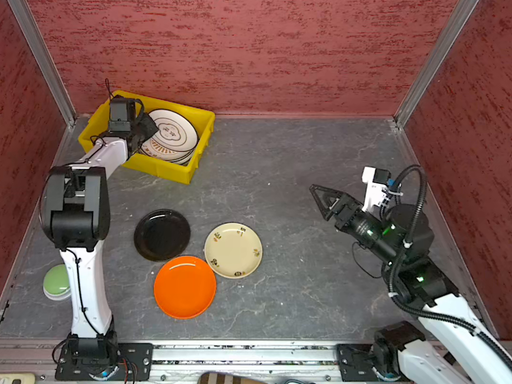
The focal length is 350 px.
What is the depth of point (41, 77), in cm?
110.6
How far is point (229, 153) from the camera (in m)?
1.139
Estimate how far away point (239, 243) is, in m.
0.924
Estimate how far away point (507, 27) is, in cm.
83.5
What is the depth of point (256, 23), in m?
0.995
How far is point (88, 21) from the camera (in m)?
0.996
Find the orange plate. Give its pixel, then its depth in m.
(185, 287), 0.848 m
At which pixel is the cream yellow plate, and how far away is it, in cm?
(234, 250), 91.6 cm
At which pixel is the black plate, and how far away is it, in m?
(161, 235), 0.943 m
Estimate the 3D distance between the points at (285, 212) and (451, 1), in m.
0.750
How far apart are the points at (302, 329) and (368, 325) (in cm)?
15.8
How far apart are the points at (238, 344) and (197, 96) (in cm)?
77.2
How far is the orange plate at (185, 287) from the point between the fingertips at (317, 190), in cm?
40.1
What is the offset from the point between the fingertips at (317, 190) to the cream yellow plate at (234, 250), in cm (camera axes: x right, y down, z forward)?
-17.4, 17.9, 16.4
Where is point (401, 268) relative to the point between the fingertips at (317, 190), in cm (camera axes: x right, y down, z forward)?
9.1, 11.0, -17.3
